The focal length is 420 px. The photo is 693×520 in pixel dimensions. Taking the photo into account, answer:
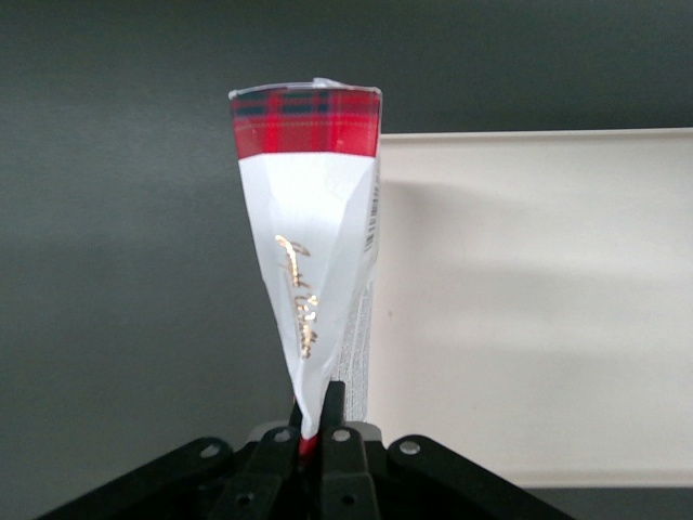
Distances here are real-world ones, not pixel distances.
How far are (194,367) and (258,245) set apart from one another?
234 millimetres

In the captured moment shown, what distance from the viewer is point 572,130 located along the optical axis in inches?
11.44

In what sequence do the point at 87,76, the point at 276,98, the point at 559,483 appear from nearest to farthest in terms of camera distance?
the point at 276,98
the point at 87,76
the point at 559,483

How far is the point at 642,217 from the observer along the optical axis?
0.970ft

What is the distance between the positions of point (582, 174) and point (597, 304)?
0.310 ft

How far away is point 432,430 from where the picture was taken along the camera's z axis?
0.321 metres

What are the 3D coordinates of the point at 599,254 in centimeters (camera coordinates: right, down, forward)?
(17.9, -0.8, 30.0)

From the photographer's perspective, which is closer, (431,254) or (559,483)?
(431,254)

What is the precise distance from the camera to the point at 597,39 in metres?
0.283

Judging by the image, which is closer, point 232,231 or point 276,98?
point 276,98

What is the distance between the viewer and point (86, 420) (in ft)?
1.082

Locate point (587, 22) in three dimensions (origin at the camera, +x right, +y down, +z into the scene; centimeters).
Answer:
(16.0, -16.4, 28.1)

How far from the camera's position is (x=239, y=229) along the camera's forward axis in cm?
30.7

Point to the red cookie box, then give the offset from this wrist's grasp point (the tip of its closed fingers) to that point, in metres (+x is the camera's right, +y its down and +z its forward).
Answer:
[312, 232], offset (0.002, -0.062, -0.043)

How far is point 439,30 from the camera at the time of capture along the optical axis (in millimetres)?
285

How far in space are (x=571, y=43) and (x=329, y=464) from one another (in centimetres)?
31.2

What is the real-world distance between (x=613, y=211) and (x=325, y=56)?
23.0 centimetres

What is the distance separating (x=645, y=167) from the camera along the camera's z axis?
11.46 inches
